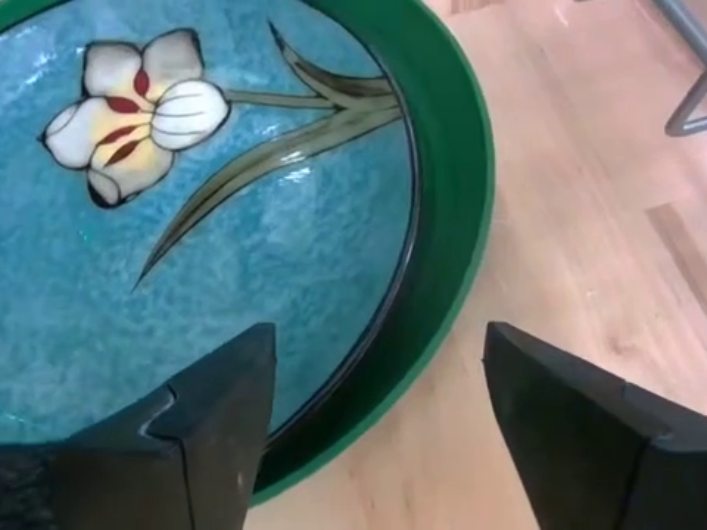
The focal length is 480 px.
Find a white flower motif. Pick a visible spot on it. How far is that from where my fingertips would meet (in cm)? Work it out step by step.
Where the fingertips would meet: at (398, 342), depth: about 10.9 cm
White flower motif: at (152, 109), depth: about 19.8 cm
Forward = object depth - fingertip depth = 19.8 - 10.9 = 8.9 cm
Right of the fingertips: about -9.3 cm
Down from the fingertips: about -8.1 cm
Straight-line distance = sqrt(forward^2 + right^2 + down^2) = sqrt(8.9^2 + (-9.3)^2 + (-8.1)^2) = 15.2 cm
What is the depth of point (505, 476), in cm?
15.4
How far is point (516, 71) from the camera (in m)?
0.221
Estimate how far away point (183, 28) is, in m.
0.210
